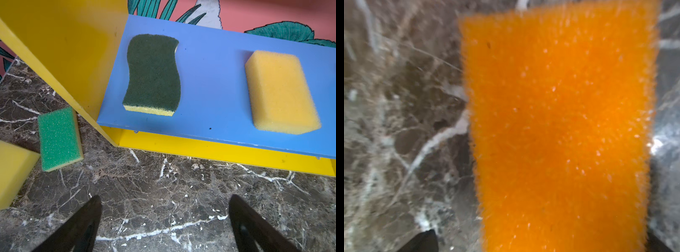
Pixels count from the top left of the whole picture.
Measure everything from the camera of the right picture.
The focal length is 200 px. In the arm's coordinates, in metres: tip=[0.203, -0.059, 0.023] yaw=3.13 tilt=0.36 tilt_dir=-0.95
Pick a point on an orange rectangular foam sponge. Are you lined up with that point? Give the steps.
Orange rectangular foam sponge: at (559, 134)
Spot straight below the gripper: (530, 243)
Gap right in the image ≈ 0.012 m
Gap up in the image ≈ 0.050 m
Image right, in the arm's axes = (cos(yaw), sin(yaw)) = (cos(3.13), sin(3.13)) = (-1.000, 0.012)
Image up, in the arm's axes = (-sin(yaw), cos(yaw)) = (-0.012, -1.000)
Move = gap right × image right + gap up × image up = 0.012 × (-1.000, 0.012) + 0.050 × (-0.012, -1.000) = (-0.013, -0.050) m
Target = tip + move = (0.203, -0.059) + (-0.013, -0.050) = (0.190, -0.109) m
Distance to move = √((-0.013)² + (-0.050)²) = 0.052 m
Lined up (within 0.02 m)? 0.052 ≥ 0.02, so no
